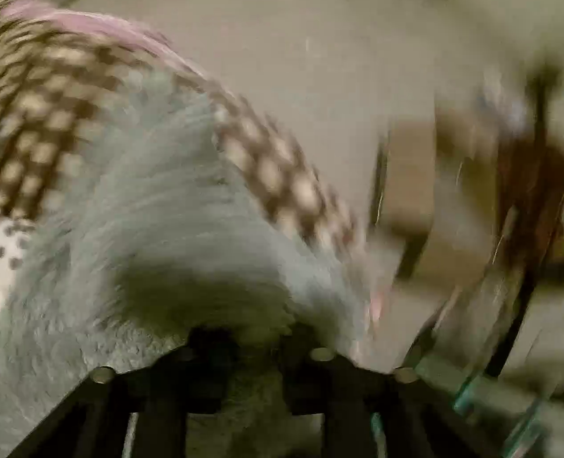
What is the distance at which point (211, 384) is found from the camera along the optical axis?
0.229 ft

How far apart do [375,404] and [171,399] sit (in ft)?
0.185

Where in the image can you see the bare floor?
[301, 76]

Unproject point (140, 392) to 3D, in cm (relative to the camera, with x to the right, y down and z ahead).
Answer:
(-3.8, 4.6, 5.8)

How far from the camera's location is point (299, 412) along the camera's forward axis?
66 mm

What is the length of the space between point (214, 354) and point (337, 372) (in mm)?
40

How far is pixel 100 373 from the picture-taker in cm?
5.7

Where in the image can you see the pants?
(150, 213)

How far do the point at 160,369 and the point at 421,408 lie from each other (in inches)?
2.89

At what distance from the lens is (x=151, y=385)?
2.24 inches

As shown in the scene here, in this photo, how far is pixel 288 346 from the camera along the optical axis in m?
0.086

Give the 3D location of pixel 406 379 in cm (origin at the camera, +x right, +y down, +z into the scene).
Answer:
(3.7, 4.3, 6.4)

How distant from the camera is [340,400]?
0.182 feet

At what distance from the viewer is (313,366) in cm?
7.2

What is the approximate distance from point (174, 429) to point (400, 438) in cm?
5.4

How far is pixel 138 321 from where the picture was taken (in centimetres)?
8.6
